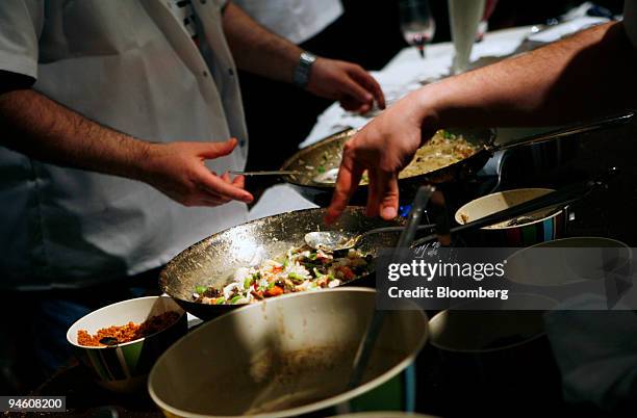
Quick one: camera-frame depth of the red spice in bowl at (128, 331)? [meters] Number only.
1.21
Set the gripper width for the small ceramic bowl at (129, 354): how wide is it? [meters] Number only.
0.12
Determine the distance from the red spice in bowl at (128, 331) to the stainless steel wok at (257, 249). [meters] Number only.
0.21
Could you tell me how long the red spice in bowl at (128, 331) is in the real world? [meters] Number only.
0.12
